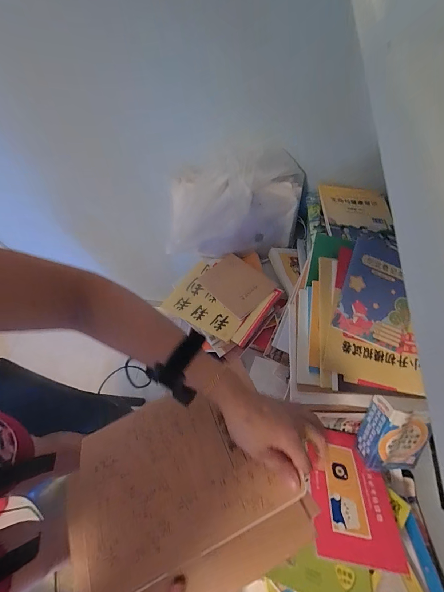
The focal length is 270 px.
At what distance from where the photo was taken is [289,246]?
80.1cm

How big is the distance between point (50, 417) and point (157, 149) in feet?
2.130

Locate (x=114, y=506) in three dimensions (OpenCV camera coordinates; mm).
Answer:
(-129, 251, 320)

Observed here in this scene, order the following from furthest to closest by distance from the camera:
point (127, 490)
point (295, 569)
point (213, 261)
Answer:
point (213, 261) → point (295, 569) → point (127, 490)

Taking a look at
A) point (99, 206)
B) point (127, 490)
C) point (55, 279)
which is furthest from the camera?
point (99, 206)

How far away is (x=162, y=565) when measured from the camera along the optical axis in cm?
28.2

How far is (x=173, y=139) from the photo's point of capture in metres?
0.418

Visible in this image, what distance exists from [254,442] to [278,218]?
57.0 centimetres

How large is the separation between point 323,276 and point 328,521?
420 millimetres

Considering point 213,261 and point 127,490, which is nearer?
point 127,490

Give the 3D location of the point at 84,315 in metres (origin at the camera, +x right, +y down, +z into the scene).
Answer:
(-0.150, 0.021, 0.293)

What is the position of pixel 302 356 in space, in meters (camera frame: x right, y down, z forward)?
(0.156, 0.116, 0.516)

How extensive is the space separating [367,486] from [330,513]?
0.301 feet

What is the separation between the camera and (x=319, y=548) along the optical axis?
414 millimetres

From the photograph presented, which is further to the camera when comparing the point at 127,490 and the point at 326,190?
the point at 326,190

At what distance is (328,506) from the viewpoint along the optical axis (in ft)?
1.498

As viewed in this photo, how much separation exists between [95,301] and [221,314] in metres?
0.436

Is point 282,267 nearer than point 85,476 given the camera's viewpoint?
No

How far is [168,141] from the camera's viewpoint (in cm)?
42.1

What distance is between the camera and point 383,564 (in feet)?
1.308

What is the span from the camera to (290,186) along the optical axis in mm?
697

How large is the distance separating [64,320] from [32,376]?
0.511 metres

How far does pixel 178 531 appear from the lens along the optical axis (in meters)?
0.295
